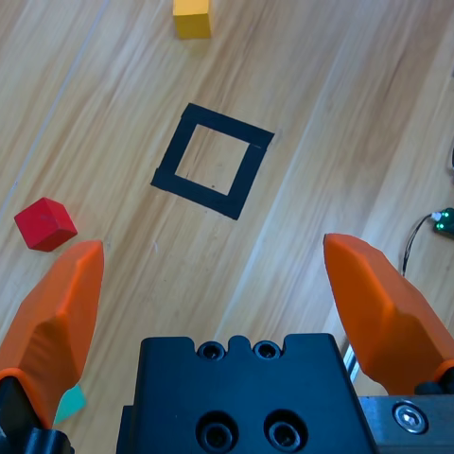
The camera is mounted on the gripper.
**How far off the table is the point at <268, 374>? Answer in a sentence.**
It's 30.7 cm up.

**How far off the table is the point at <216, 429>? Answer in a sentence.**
Its height is 31.6 cm.

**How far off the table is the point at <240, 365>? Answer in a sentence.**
Its height is 30.6 cm.

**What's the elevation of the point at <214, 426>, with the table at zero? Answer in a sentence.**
Its height is 31.6 cm.

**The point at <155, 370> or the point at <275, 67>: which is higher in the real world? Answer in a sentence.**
It's the point at <155, 370>.

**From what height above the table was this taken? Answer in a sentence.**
The camera is at 38.5 cm.

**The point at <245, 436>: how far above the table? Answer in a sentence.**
It's 31.8 cm up.

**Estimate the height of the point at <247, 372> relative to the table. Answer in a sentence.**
It's 30.7 cm up.

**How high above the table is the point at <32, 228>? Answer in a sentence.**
It's 4.1 cm up.

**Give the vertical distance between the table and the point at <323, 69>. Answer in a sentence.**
It's 0.0 cm up.

